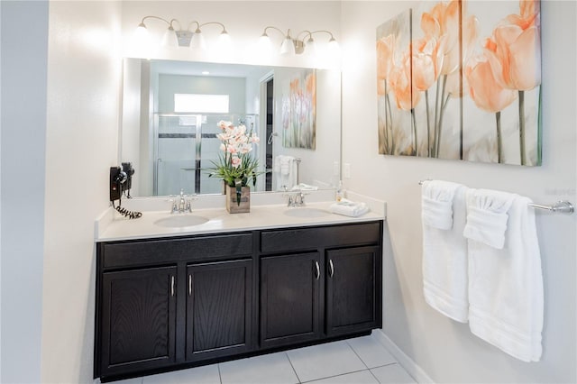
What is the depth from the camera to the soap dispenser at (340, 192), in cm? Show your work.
Opposite edges: (340, 180), (340, 201)
Actual size parallel to the image plane ≈ 16.8 cm
Apparent size = 201 − 180 = 21 px
Focal length ≈ 340 px
Depth = focal length × actual size / apparent size = 340 × 16.8 / 21 = 272.0 cm
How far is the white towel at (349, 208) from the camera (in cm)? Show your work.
Opposite edges: (331, 204), (368, 212)
Actual size parallel to the image plane ≈ 25.2 cm
Apparent size = √((368 − 331)² + (212 − 204)²) = 38 px
Depth = focal length × actual size / apparent size = 340 × 25.2 / 38 = 225.5 cm
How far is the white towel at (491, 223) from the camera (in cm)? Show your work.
Opposite edges: (494, 190), (483, 244)
Actual size parallel to the image plane ≈ 21.3 cm
Apparent size = √((494 − 483)² + (244 − 190)²) = 55 px
Depth = focal length × actual size / apparent size = 340 × 21.3 / 55 = 131.7 cm
